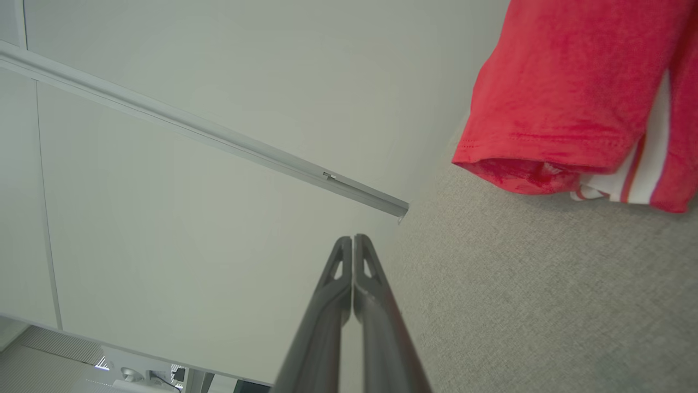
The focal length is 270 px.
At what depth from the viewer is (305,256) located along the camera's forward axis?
35.01 inches

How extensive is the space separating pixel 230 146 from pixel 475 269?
683 millimetres

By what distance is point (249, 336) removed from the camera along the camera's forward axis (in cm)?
106.5

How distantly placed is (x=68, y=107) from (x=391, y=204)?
90.6 centimetres

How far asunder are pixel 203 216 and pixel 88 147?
0.350 m

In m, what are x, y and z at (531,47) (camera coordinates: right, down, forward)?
(0.116, -0.105, 0.161)

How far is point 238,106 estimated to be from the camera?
0.669 meters

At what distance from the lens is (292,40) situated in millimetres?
600

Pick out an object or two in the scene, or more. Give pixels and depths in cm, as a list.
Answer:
- garment [561,93]: 14.2 cm

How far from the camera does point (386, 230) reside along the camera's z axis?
2.754 ft

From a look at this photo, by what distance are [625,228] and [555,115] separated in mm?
74

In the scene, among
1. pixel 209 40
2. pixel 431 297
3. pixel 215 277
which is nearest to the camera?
pixel 431 297

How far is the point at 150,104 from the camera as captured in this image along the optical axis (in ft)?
2.189

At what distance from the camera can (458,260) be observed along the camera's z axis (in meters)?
0.263

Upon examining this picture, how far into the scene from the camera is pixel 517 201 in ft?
0.727

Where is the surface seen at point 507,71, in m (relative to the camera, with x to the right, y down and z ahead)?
(0.110, -0.098, 0.178)

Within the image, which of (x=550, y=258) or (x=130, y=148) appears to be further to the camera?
(x=130, y=148)

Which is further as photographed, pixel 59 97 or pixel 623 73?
pixel 59 97
